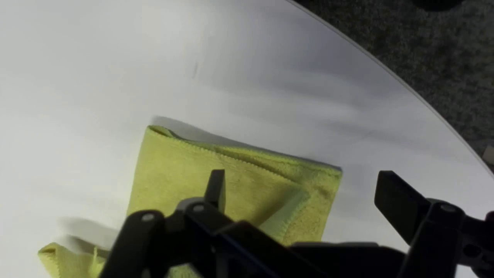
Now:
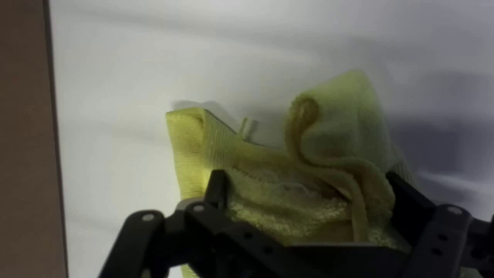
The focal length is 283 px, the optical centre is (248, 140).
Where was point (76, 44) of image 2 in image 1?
out of view
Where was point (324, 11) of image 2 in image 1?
[63, 219]
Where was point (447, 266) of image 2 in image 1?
on the gripper
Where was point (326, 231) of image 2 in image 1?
out of view
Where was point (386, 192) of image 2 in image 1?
moved
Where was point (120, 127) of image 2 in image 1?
out of view
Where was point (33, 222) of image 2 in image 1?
out of view
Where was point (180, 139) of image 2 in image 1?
out of view
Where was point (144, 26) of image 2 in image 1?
out of view
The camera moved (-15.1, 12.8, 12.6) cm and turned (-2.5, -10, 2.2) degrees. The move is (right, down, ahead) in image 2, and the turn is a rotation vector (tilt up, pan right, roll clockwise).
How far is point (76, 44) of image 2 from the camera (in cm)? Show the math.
Same point in image 1: out of view, so can't triangulate
Depth ≈ 17.6 cm
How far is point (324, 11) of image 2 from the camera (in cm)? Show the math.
Same point in image 1: (63, 219)
Lens distortion: small
With the camera's turn undone = (63, 219) rotated by (2.5, 10, -2.2) degrees = (131, 205)
Parallax in y = 205 - 11 = 194 px
Pixels from centre = 205 - 140 = 65 px
Depth = (focal length × move down - pixels from centre × move ahead) / parallax = (283 × 12.8 - 65 × 12.6) / 194 = (3622.4 - 819) / 194 = 2803.4 / 194 = 14.5 cm
